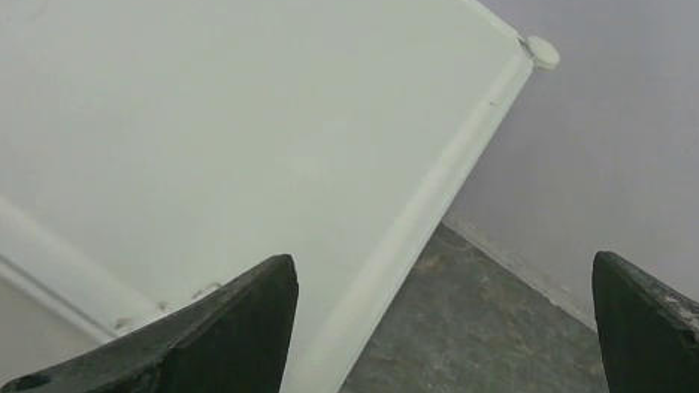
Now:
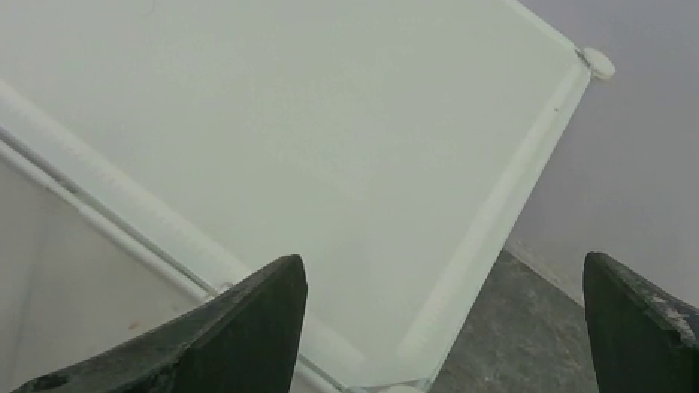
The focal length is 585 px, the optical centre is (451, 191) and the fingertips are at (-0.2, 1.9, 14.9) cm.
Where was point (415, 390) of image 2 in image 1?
out of view
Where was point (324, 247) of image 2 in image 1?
[228, 260]
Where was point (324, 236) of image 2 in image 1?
[228, 250]
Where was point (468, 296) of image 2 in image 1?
[380, 303]
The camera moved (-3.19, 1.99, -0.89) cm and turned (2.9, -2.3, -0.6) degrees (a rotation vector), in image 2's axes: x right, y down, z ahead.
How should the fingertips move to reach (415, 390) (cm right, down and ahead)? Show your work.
Same point in image 1: out of view, so can't triangulate
Depth ≈ 22.7 cm
Right of the camera = (x - centre x) · depth / focal length = (415 - 451) · 22.7 / 585 = -1.4 cm
Down from the camera = (y - centre y) · depth / focal length = (390 - 191) · 22.7 / 585 = 7.7 cm
Offset = (right, down, depth) - fingertips = (-1.4, 7.7, 22.7) - (-0.2, 1.9, 14.9) = (-1.2, 5.8, 7.8) cm
Between the fingers? no
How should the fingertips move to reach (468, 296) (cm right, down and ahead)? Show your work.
Same point in image 1: (380, 303)
Lens distortion: small
Without the rotation = (380, 303) rotated by (-2.9, 2.3, 0.6) degrees = (402, 333)
Parallax in x = 402 - 468 = -66 px
Pixels from centre = 402 - 451 = -49 px
Depth = (focal length · move right - pixels from centre · move ahead) / parallax = (585 · (-3.19) - (-49) · (-0.89)) / (-66) = (-1866.15 - 43.61) / (-66) = -1909.76 / (-66) = 28.9 cm
Right of the camera = (x - centre x) · depth / focal length = (468 - 451) · 28.9 / 585 = 0.8 cm
Down from the camera = (y - centre y) · depth / focal length = (296 - 191) · 28.9 / 585 = 5.2 cm
Offset = (right, down, depth) - fingertips = (0.8, 5.2, 28.9) - (-0.2, 1.9, 14.9) = (1.0, 3.3, 14.0) cm
Between the fingers? no
